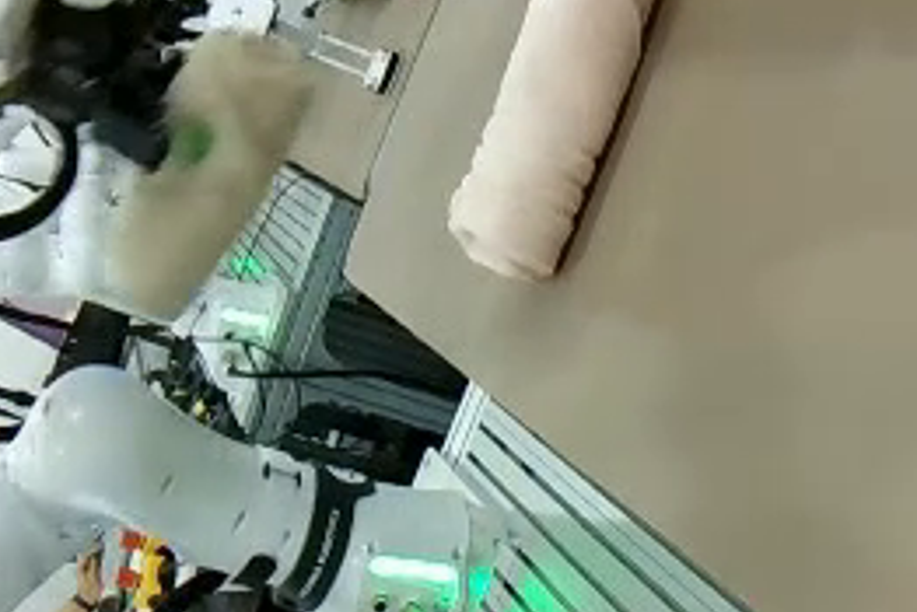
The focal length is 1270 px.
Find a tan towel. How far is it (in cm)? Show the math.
Location: (516, 204)
Edge pixels: (503, 85), (611, 125)
Size in the image = √((611 - 503)² + (125 - 85)²) = 115 px
Physical size ≈ 7.1 cm
Distance = focal length × physical size / size in the image = 1270 × 7.1 / 115 = 78.4 cm
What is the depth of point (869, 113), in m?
0.550
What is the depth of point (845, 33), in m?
0.584
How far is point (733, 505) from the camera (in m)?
0.549
